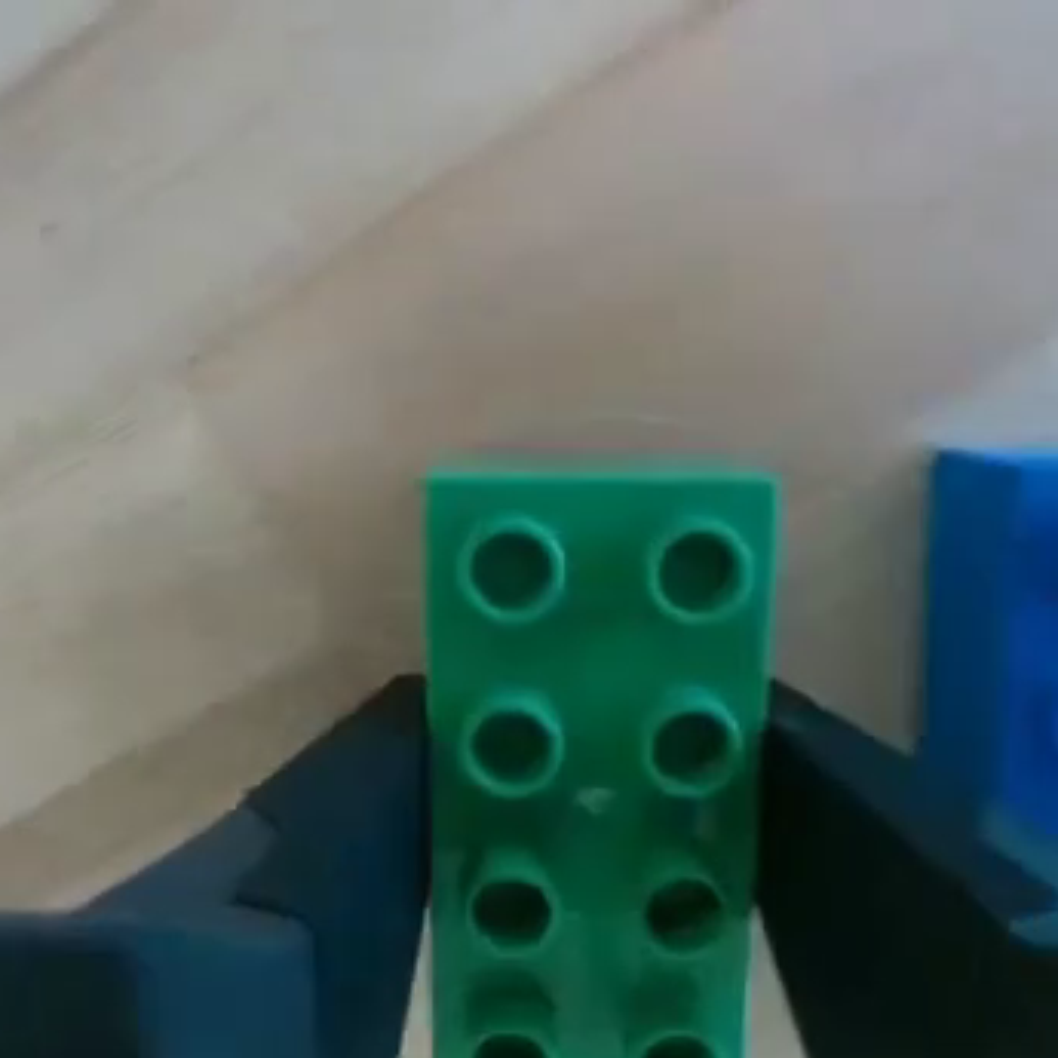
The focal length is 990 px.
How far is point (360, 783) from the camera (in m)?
0.079
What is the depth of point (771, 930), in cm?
9.0
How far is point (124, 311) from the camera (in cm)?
10.5
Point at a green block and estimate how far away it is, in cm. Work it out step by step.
Position in the image: (599, 568)
Opposite edges: (433, 785), (755, 785)
Size in pixels = 755 - 433 = 322 px
Physical size ≈ 2.9 cm
Distance from the camera = focal length · physical size / size in pixels = 990 · 2.9 / 322 = 8.9 cm
